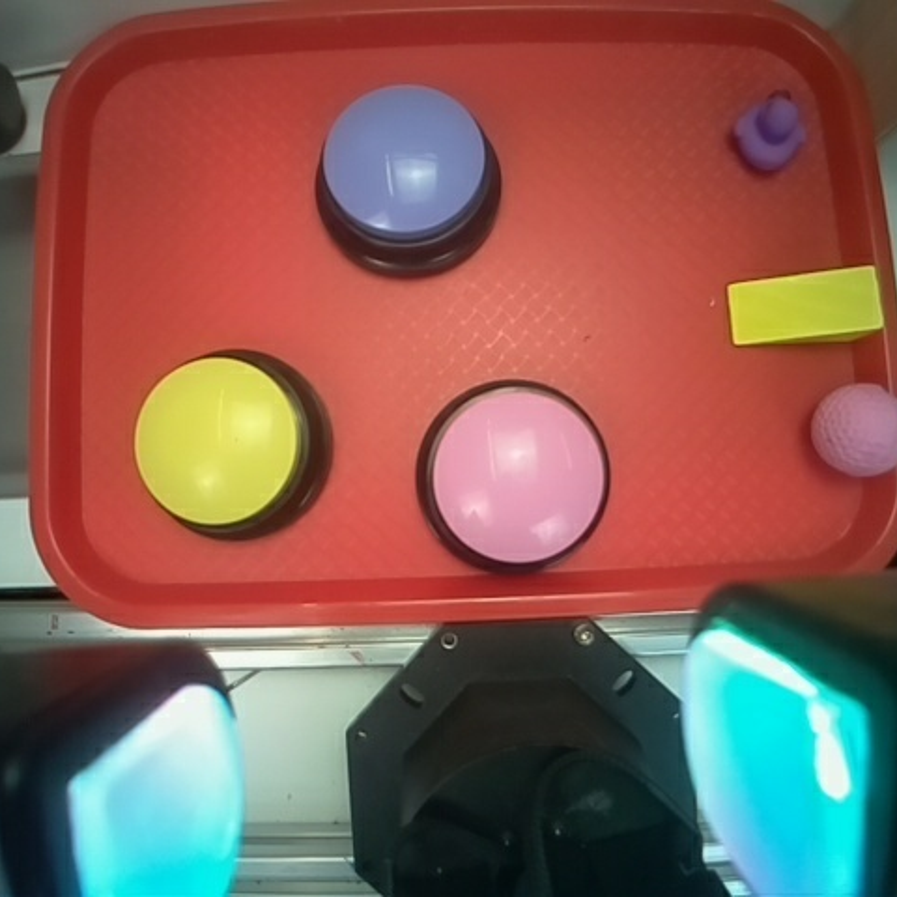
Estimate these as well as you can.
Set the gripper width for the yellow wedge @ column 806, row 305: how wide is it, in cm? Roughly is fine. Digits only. 3
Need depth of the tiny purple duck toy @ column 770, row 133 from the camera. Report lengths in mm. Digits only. 288
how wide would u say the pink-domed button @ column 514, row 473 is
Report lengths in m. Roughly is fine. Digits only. 0.08
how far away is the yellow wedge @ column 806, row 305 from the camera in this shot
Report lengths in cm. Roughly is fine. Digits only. 29
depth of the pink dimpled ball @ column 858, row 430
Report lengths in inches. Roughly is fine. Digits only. 11
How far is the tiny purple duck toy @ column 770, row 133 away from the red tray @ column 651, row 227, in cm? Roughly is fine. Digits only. 7
